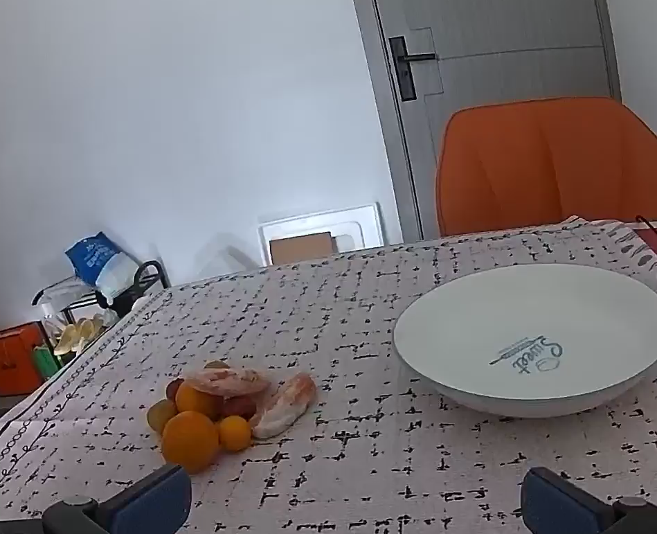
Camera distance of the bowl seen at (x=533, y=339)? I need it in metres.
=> 0.38m
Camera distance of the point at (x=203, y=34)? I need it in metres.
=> 1.79m
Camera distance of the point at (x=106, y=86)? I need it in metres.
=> 1.91m
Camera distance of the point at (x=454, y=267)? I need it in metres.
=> 0.56m
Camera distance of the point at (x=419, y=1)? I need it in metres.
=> 1.63m
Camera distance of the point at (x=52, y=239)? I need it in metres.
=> 2.18m
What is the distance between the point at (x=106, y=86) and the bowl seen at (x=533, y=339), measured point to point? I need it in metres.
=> 2.04m
